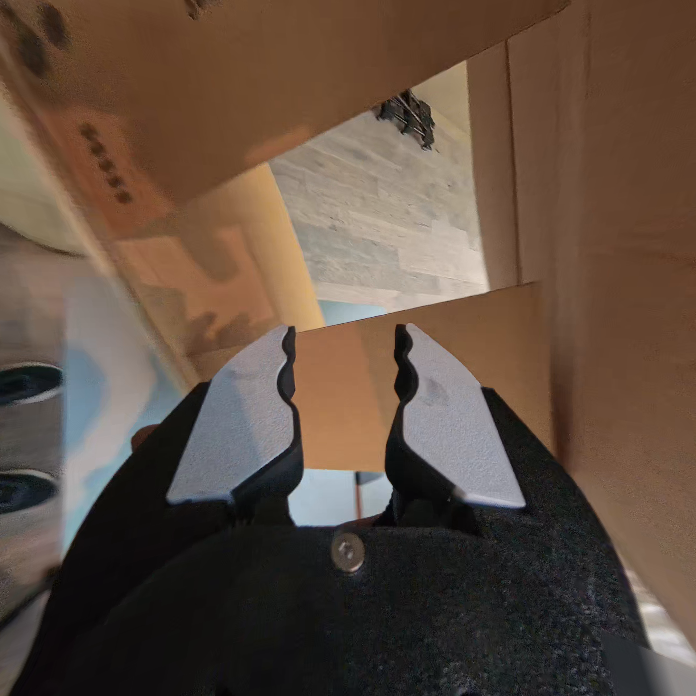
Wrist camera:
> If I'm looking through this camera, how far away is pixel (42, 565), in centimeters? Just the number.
91.1
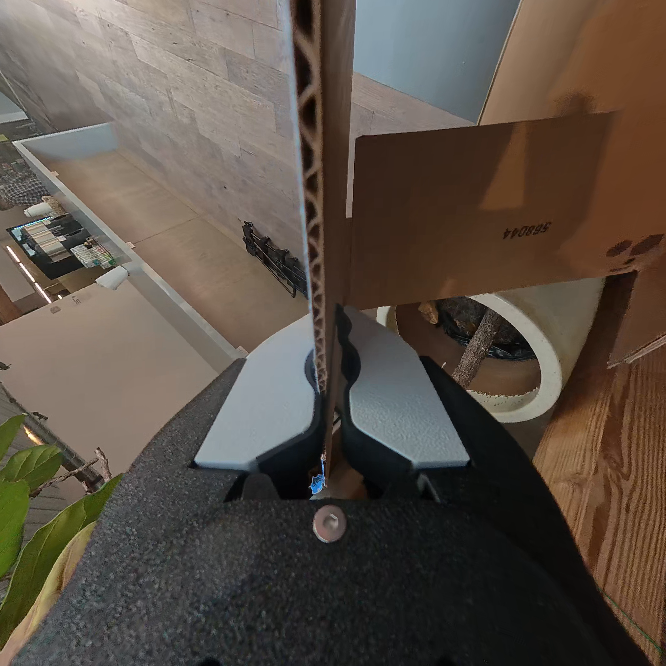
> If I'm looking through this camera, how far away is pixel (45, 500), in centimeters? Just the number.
256.9
